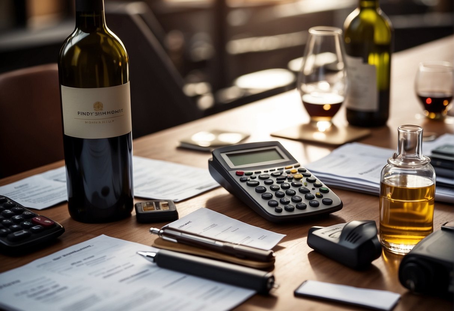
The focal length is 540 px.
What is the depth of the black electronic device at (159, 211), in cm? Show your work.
Edges: (135, 214), (177, 211)
Physical size across the view: about 6.5 cm
Apparent size = sqrt((177 - 135)^2 + (214 - 211)^2) = 42 px
Depth = focal length * physical size / apparent size = 540 * 6.5 / 42 = 83.6 cm
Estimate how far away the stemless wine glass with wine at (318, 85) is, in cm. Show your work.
Edges: (327, 26), (318, 130)
Physical size across the view: about 25.4 cm
Apparent size = sqrt((327 - 318)^2 + (130 - 26)^2) = 104 px
Depth = focal length * physical size / apparent size = 540 * 25.4 / 104 = 131.9 cm
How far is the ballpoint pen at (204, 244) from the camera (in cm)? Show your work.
Edges: (149, 230), (274, 258)
Physical size across the view: about 16.4 cm
Apparent size = sqrt((274 - 149)^2 + (258 - 230)^2) = 128 px
Depth = focal length * physical size / apparent size = 540 * 16.4 / 128 = 69.2 cm
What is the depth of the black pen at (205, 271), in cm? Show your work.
Edges: (136, 252), (274, 285)
Physical size across the view: about 16.8 cm
Apparent size = sqrt((274 - 136)^2 + (285 - 252)^2) = 142 px
Depth = focal length * physical size / apparent size = 540 * 16.8 / 142 = 63.9 cm
